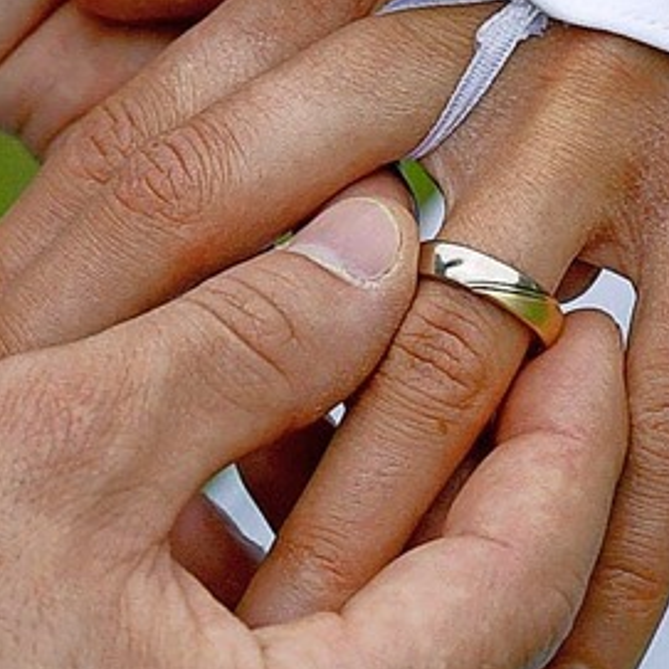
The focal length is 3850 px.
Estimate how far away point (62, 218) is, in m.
0.506
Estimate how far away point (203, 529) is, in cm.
48.1
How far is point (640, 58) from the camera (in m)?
0.481
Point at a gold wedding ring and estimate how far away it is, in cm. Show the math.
Position in the image: (494, 285)
Edges: (420, 245), (561, 324)
Size in pixels = sqrt((561 - 420)^2 + (324 - 245)^2) = 162 px
Real size: about 2.0 cm
Depth = focal length * real size / size in pixels = 3850 * 2.0 / 162 = 47.5 cm
